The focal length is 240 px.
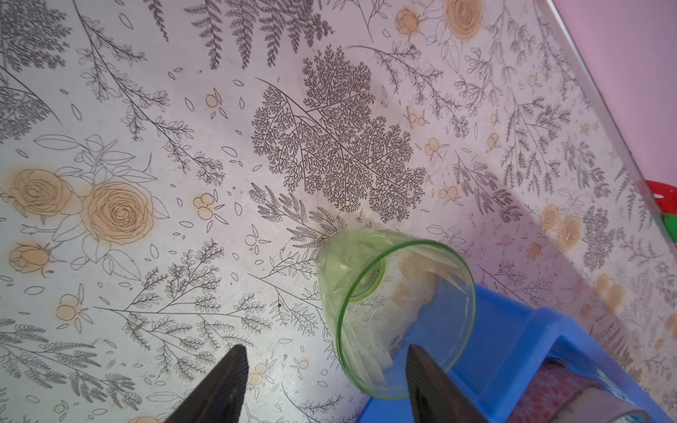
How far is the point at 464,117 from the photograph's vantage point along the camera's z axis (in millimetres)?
230

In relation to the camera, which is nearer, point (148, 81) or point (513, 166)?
point (148, 81)

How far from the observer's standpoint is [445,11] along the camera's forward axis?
0.691 ft

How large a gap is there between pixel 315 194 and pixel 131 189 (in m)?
0.125

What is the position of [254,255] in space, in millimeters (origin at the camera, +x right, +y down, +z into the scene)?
(-67, 33, 184)

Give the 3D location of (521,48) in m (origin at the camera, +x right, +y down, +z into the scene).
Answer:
(0.171, -0.142, 0.240)

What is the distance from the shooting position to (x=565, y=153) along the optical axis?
27.7cm

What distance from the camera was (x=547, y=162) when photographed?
271 millimetres

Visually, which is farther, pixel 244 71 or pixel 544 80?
pixel 544 80

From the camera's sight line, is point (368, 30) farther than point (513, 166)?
No

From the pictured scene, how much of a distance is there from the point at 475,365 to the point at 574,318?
0.867 ft

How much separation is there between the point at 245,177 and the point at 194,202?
0.127ft

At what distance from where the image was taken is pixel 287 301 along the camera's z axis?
197 millimetres

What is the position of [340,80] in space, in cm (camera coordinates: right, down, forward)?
(0.1, -9.4, 19.0)

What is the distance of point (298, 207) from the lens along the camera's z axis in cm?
19.1

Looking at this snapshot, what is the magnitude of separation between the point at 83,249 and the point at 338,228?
0.579 ft

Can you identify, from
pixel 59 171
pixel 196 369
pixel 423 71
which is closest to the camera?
pixel 59 171

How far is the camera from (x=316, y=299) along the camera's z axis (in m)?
0.206

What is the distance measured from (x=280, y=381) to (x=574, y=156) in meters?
0.380

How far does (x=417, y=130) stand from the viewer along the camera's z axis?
0.708 ft

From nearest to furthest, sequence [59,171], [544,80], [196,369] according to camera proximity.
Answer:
[59,171]
[196,369]
[544,80]

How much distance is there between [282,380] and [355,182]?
174 mm

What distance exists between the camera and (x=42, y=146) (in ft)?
0.450
